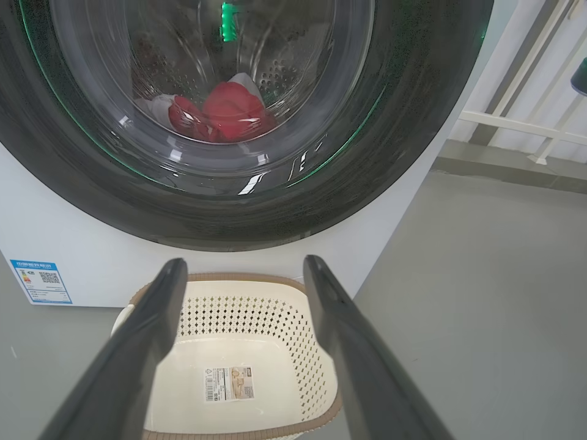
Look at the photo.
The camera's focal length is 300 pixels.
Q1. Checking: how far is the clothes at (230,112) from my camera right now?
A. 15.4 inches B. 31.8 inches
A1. A.

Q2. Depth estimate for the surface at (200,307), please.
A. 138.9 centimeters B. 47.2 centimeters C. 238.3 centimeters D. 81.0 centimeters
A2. B.

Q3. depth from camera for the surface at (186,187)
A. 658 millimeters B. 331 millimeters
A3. B.

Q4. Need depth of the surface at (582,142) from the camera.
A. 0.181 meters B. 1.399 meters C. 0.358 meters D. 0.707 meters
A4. B.

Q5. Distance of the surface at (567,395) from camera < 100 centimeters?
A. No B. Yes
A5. B.

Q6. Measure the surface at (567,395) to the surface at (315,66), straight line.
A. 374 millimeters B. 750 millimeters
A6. B.

